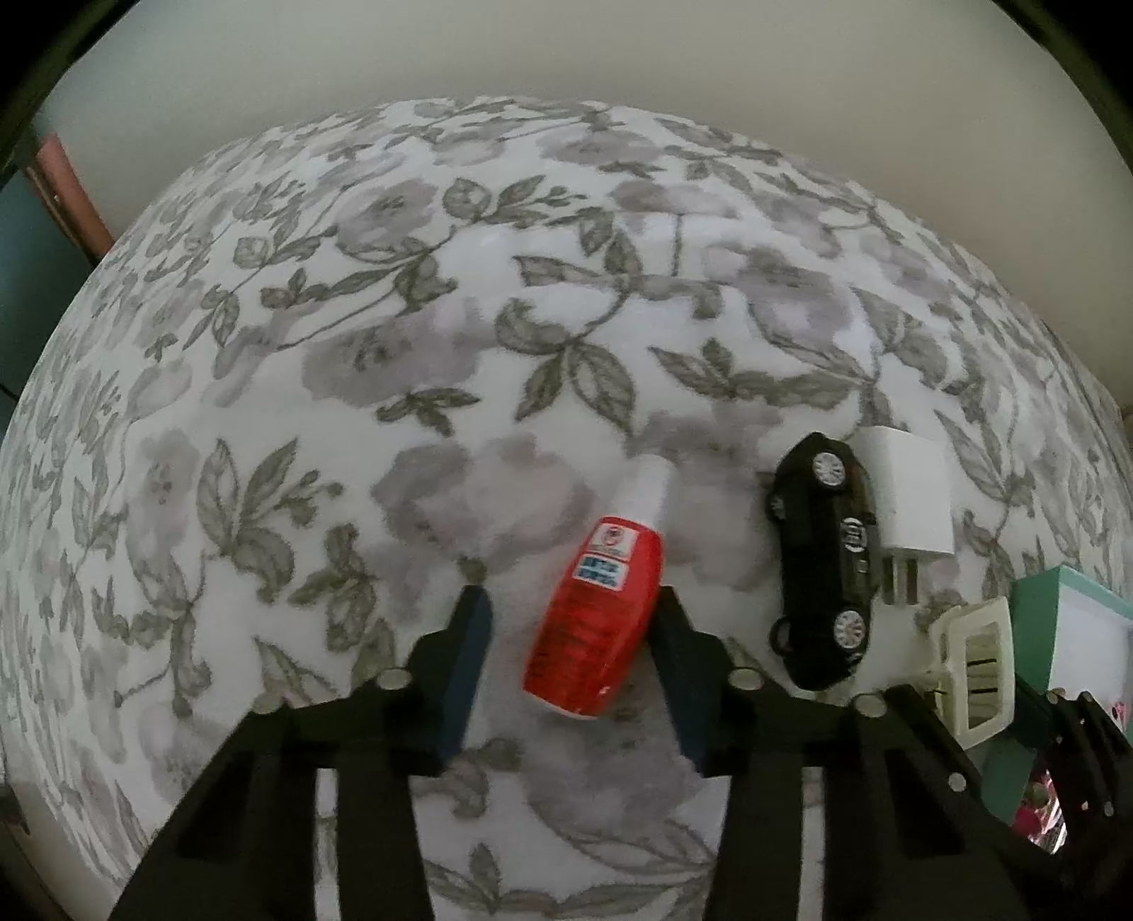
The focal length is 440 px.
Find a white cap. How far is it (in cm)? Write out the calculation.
Position in the image: (646, 492)
Edges: (620, 481), (666, 496)
Span in the image = sqrt((666 - 620)^2 + (496 - 481)^2) = 48 px
Physical span: about 1.4 cm
Depth = focal length * physical span / span in the image = 440 * 1.4 / 48 = 12.8 cm
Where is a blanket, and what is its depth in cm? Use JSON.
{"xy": [425, 319], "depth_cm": 15.0}
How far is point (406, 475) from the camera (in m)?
0.136
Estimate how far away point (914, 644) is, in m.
0.115
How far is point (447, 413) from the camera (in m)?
0.144
